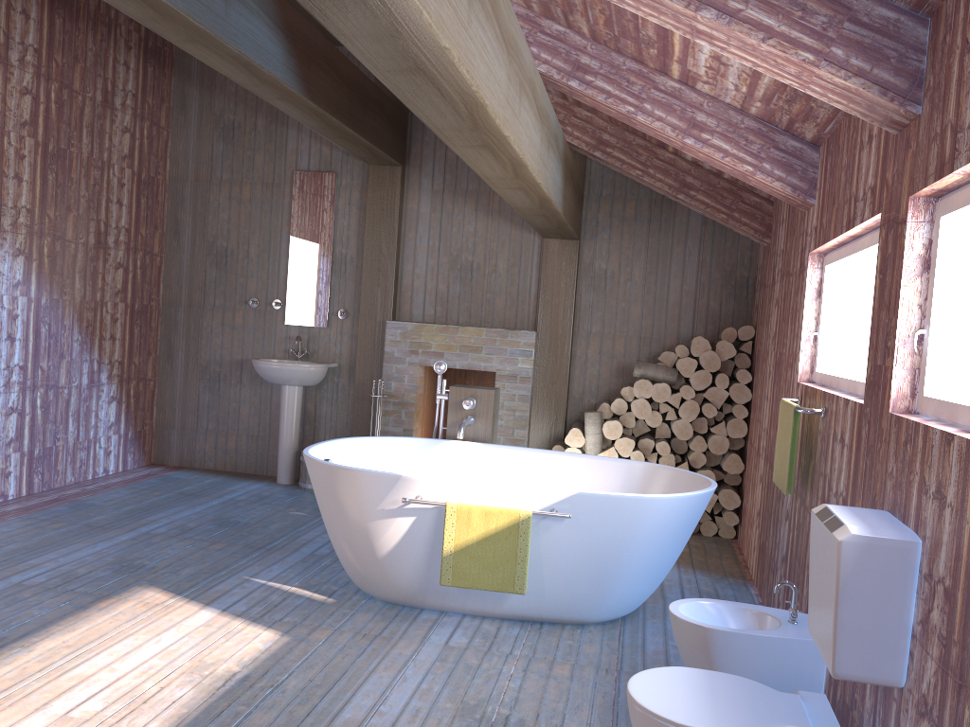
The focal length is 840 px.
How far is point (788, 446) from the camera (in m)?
3.410
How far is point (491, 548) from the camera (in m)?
3.540
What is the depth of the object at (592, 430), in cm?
574.0
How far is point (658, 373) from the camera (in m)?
5.656
